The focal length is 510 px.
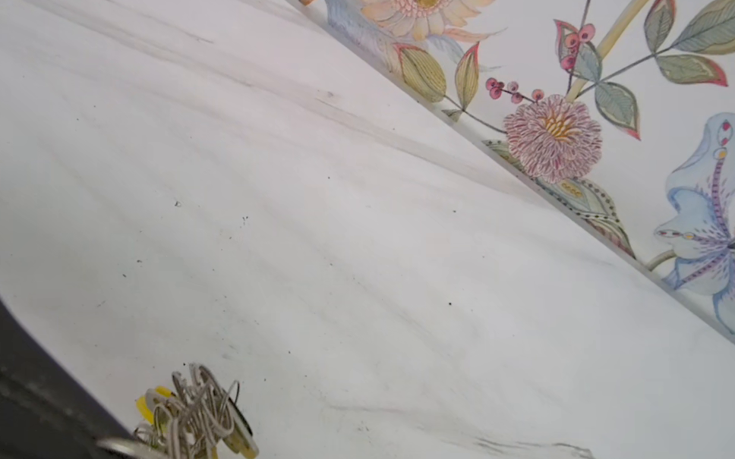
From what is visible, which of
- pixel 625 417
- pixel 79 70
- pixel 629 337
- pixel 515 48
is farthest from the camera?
pixel 515 48

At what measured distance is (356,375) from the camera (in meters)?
0.336

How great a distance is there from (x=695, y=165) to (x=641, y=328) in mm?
144

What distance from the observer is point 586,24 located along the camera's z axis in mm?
496

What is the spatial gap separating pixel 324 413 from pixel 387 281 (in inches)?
4.53

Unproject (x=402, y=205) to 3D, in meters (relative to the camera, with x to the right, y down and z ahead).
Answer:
(0.024, -0.018, 0.448)

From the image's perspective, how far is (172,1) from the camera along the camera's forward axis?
1.504 feet

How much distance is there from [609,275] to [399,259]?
0.224 meters

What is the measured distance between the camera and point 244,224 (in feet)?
1.178

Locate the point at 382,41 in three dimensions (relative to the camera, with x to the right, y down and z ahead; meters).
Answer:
(0.009, -0.190, 0.574)

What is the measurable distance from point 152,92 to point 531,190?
369mm

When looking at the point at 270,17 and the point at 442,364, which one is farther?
the point at 270,17

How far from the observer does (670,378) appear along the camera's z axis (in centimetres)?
48.1

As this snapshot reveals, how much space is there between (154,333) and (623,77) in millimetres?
447

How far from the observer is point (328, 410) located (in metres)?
0.312

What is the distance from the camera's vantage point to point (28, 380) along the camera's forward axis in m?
0.072

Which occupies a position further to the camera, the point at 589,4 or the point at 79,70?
the point at 589,4

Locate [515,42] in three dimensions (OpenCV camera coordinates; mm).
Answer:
(130, -163, 525)

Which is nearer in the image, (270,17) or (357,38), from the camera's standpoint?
(270,17)

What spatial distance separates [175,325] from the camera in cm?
29.2

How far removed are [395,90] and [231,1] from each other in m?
0.184

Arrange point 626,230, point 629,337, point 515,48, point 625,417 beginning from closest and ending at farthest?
point 625,417
point 629,337
point 515,48
point 626,230

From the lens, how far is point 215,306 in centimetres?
31.2
